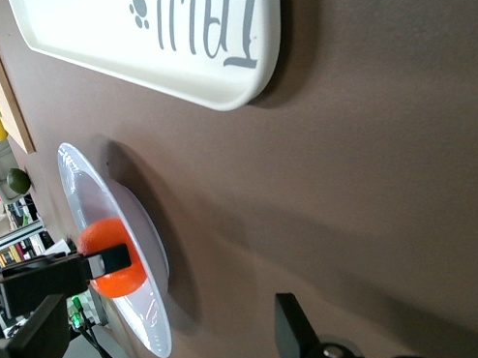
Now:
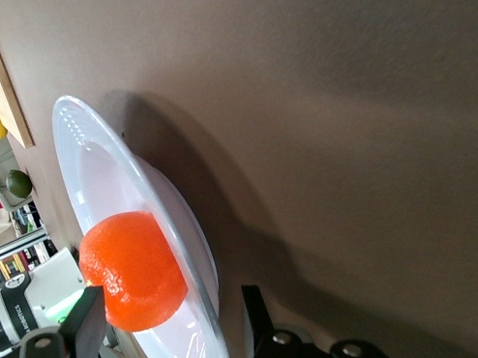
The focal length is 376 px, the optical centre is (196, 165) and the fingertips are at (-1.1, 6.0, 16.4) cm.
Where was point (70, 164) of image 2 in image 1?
[68, 184]
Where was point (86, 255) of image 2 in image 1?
[81, 247]
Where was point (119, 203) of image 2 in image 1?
[105, 210]
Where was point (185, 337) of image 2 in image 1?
[148, 301]
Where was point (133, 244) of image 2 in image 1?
[114, 241]
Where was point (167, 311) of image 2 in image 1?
[134, 282]
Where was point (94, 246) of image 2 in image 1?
[87, 241]
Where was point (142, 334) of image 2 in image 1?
[119, 299]
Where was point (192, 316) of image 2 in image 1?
[151, 288]
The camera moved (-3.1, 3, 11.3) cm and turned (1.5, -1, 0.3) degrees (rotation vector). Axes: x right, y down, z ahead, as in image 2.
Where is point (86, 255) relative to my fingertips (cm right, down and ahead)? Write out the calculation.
Match in image 1: (81, 247)
Lens distortion: small
Without the rotation = (81, 247) rotated by (-1.5, 1, -0.3) degrees = (88, 258)
Shift in y = 258 - 255 = 3 px, too small to triangulate
Depth: about 20.7 cm
Right of the camera = (x - centre x) * depth / focal length = (86 - 196) * 20.7 / 376 = -6.1 cm
Down from the camera = (y - centre y) * depth / focal length = (255 - 165) * 20.7 / 376 = 5.0 cm
Offset = (right, down, depth) - fingertips = (-6.1, 5.0, 20.7) - (-1.1, 6.0, 16.4) = (-5.0, -1.0, 4.3) cm
Between the fingers? no
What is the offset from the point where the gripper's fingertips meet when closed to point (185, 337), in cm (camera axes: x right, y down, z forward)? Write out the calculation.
Match in image 1: (148, 301)
Lens distortion: small
Without the rotation = (148, 301) rotated by (-1.5, 1, -0.3) degrees = (155, 312)
Shift in x = 155 - 185 = -30 px
Pixels from centre = 155 - 196 = -41 px
Depth = (focal length * move right - pixels from centre * move ahead) / shift = (376 * (-3.1) - (-41) * 11.3) / (-30) = (-1165.6 - (-463.3)) / (-30) = -702.3 / (-30) = 23.4 cm
Right of the camera = (x - centre x) * depth / focal length = (185 - 196) * 23.4 / 376 = -0.7 cm
Down from the camera = (y - centre y) * depth / focal length = (337 - 165) * 23.4 / 376 = 10.7 cm
Offset = (right, down, depth) - fingertips = (-0.7, 10.7, 23.4) - (-1.1, 6.0, 16.4) = (0.4, 4.7, 7.0) cm
Between the fingers? no
